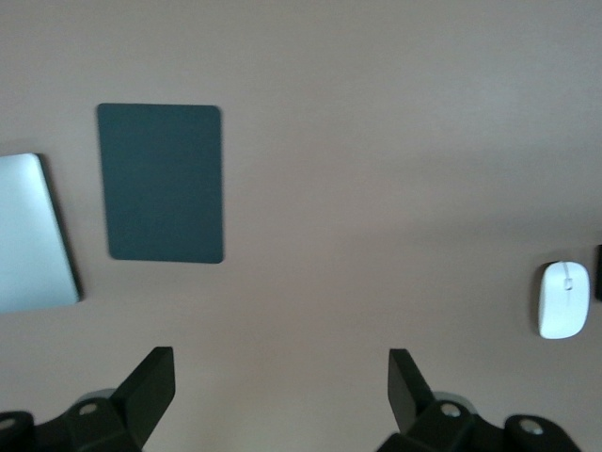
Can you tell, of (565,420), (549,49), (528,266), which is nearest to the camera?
(549,49)

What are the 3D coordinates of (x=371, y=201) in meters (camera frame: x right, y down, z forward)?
(0.089, -0.037, 0.484)

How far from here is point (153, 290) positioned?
518 mm

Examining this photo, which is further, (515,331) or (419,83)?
(515,331)

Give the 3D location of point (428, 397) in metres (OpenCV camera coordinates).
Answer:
(0.040, 0.054, 0.116)

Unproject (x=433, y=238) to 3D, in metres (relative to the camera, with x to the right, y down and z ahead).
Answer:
(0.175, 0.012, 0.493)

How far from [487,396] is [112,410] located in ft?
1.920

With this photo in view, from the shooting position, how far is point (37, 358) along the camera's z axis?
54.7 cm

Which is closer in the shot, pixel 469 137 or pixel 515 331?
pixel 469 137

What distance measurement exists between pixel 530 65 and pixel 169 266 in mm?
534

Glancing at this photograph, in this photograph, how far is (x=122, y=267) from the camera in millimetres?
512

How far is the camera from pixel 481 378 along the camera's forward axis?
537 mm

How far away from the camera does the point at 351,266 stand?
50.4 cm

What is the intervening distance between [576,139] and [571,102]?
0.047m

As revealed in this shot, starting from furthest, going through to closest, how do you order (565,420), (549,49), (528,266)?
(565,420), (528,266), (549,49)

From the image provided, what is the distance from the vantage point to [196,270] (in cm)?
51.0

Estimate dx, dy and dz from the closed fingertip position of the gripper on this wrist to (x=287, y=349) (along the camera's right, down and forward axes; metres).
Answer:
(-0.014, 0.113, 0.369)

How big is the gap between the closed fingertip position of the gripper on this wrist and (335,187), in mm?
342

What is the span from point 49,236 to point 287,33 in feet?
1.361

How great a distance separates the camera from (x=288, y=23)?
440mm

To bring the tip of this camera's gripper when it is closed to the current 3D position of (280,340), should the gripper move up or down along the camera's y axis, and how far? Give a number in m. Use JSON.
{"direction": "down", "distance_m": 0.098}

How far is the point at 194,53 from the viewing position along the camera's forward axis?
0.449 m

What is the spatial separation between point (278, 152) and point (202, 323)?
0.268 meters

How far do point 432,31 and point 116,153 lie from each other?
42.8cm

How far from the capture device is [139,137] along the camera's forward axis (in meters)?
0.471

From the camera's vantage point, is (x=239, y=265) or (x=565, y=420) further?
(x=565, y=420)

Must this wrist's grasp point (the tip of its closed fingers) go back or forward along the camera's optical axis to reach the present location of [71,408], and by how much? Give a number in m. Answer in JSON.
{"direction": "back", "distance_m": 0.059}
